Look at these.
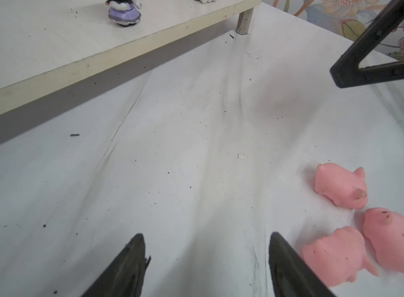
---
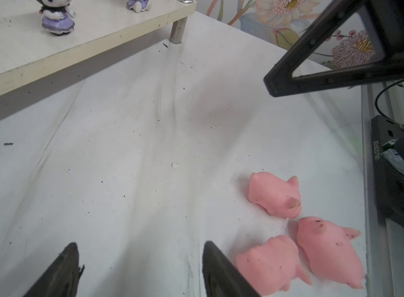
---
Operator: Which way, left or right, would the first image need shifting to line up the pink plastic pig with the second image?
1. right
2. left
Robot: 2.
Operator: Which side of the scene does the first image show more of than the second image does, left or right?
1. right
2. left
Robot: 2.
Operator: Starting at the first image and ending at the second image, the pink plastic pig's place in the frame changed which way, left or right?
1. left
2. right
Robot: 1.
